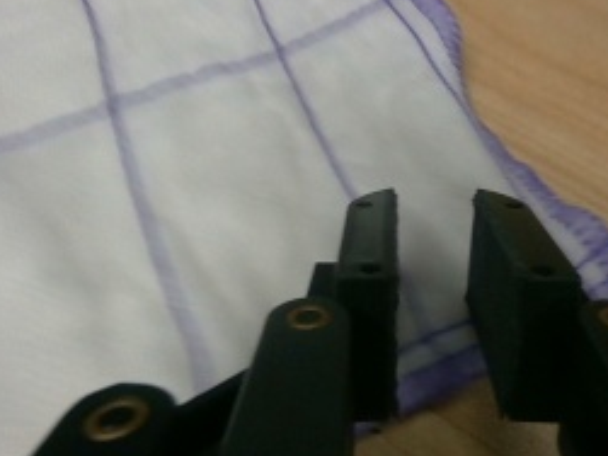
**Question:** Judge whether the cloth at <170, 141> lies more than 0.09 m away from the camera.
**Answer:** yes

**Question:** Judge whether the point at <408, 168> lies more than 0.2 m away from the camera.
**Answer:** no

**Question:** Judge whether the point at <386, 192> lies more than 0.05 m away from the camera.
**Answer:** yes

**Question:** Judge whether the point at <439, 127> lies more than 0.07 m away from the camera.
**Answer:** yes

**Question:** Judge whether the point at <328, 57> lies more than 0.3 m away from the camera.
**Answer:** no

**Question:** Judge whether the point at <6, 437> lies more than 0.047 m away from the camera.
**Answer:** yes

